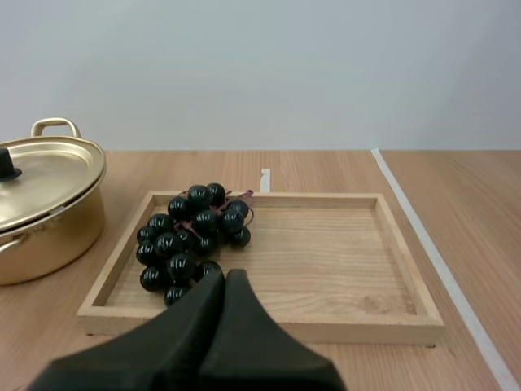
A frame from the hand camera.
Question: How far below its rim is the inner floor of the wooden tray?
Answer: approx. 1.6 centimetres

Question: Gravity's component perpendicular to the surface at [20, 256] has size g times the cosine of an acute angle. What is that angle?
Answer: approx. 76°

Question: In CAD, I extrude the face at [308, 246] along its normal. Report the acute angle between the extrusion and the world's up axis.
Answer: approx. 1°

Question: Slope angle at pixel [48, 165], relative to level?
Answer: approx. 11°

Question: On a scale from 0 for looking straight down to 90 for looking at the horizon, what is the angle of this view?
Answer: approx. 55°

